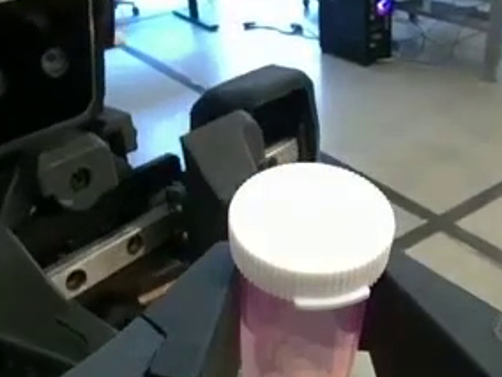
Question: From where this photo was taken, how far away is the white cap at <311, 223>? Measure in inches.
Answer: ~3.5 in.

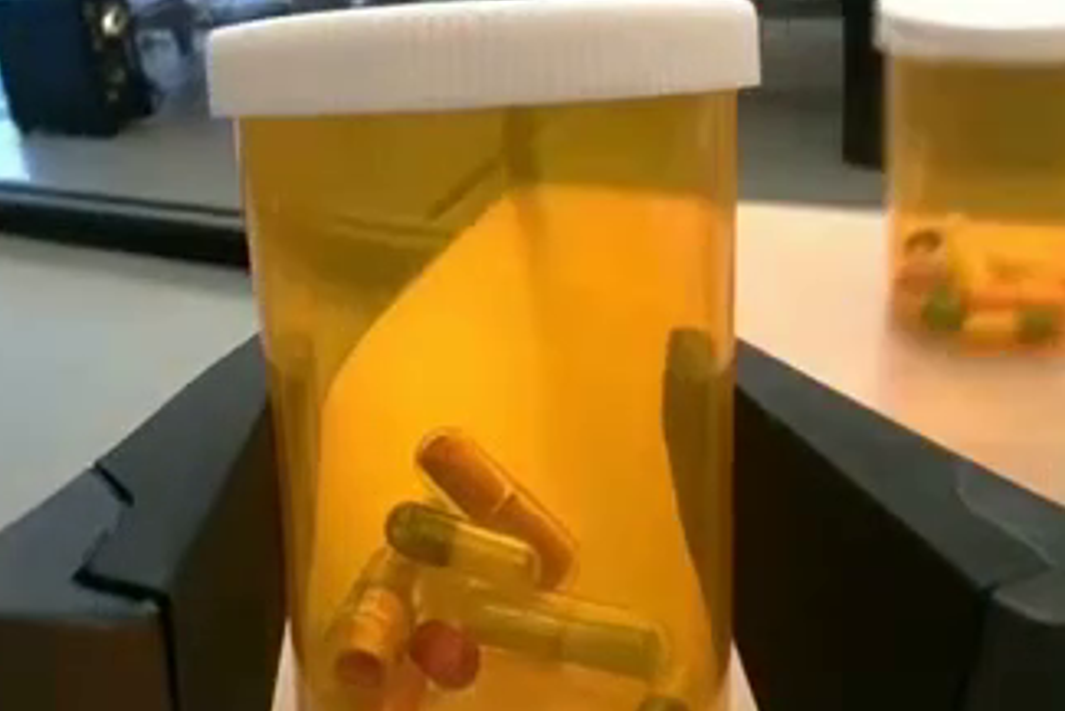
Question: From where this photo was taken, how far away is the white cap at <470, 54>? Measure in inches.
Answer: ~2.9 in.

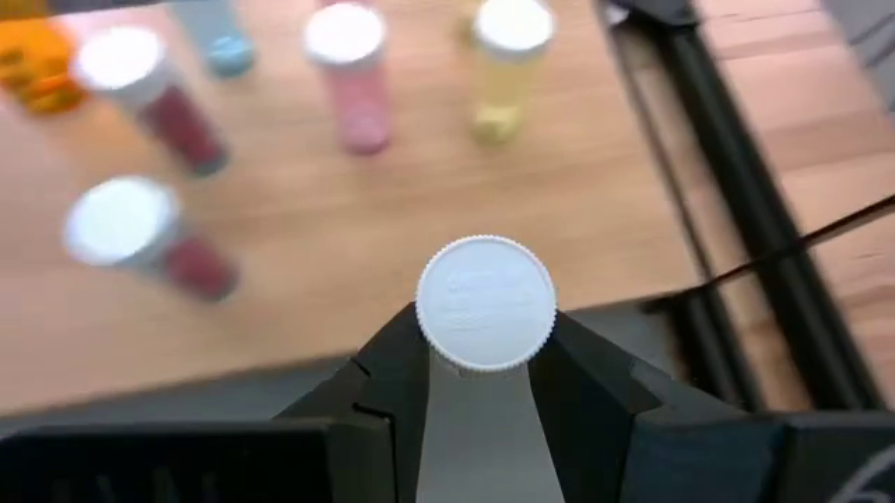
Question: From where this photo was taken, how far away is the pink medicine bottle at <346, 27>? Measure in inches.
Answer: ~6.1 in.

